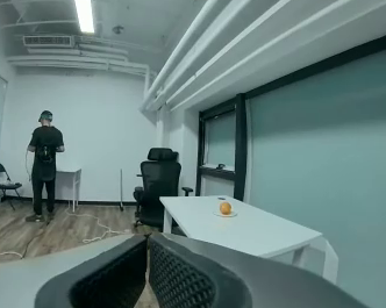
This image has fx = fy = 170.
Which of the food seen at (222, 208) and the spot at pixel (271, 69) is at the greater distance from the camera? I think the spot at pixel (271, 69).
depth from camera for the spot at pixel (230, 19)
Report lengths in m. About 1.049 m from the camera.
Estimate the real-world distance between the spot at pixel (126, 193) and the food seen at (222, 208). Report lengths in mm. Approximately 2770 mm.
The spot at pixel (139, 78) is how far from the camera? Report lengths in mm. Approximately 3459 mm.
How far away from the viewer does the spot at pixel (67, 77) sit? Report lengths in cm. 273.9 cm, roughly.
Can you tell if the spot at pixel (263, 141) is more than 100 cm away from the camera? Yes.
